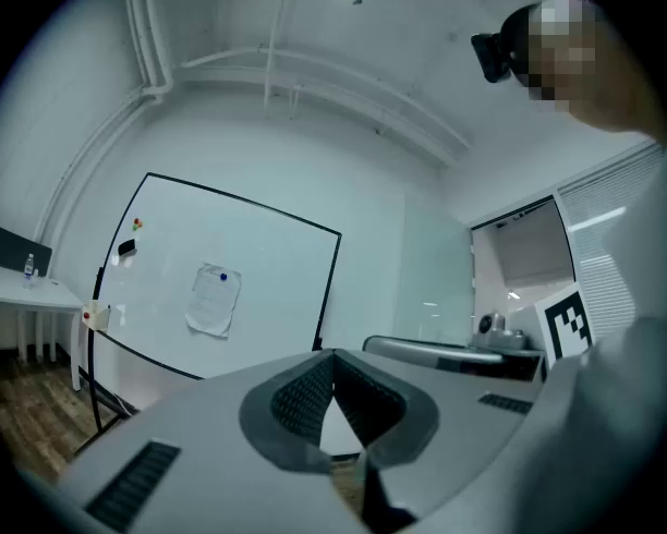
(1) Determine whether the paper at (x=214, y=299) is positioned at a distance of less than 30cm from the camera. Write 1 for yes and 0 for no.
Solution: 0
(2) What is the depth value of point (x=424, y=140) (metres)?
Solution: 1.534m.
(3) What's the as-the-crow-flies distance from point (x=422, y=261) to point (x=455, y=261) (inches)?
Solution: 14.9in.
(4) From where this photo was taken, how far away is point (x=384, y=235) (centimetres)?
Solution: 139.3cm.
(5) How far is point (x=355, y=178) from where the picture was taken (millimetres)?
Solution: 1424mm.
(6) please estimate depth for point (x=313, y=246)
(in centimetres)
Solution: 81.0cm.
